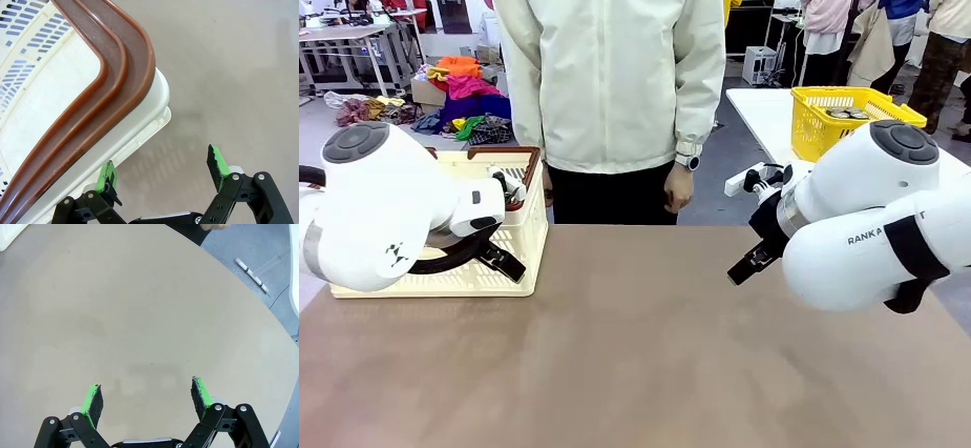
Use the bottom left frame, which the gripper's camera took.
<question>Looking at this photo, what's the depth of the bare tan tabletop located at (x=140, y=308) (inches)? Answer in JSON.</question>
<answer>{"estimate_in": 11.0}</answer>
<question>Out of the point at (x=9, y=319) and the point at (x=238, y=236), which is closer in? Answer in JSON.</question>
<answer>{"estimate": "point at (x=9, y=319)"}</answer>
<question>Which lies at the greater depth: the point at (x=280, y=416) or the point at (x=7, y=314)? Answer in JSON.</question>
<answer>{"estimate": "point at (x=280, y=416)"}</answer>
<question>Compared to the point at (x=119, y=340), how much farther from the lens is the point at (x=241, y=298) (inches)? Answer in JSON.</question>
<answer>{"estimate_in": 2.2}</answer>
